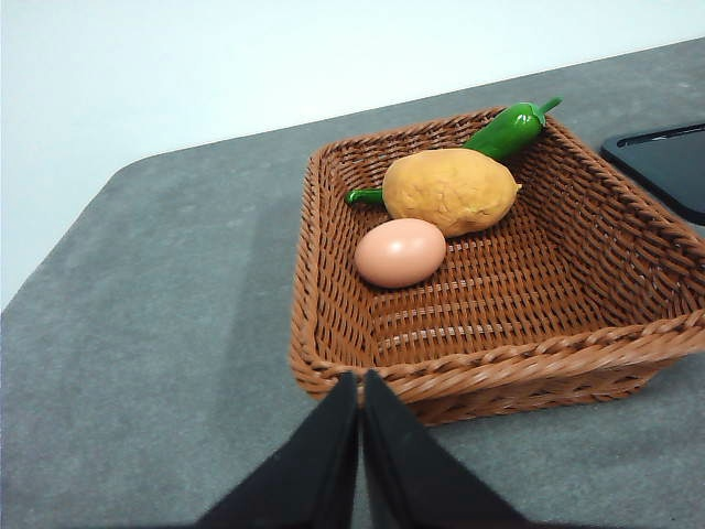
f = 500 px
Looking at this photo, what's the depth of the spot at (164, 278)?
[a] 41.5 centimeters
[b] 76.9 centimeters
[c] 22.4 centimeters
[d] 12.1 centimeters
[a]
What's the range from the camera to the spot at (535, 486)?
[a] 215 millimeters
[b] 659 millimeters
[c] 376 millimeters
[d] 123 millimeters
[a]
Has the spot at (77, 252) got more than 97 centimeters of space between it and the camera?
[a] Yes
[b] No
[b]
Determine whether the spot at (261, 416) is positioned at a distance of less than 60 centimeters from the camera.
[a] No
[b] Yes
[b]
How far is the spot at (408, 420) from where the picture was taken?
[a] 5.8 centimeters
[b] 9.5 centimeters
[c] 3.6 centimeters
[b]
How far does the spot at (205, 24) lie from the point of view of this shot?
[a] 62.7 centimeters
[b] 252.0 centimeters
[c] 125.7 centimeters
[a]
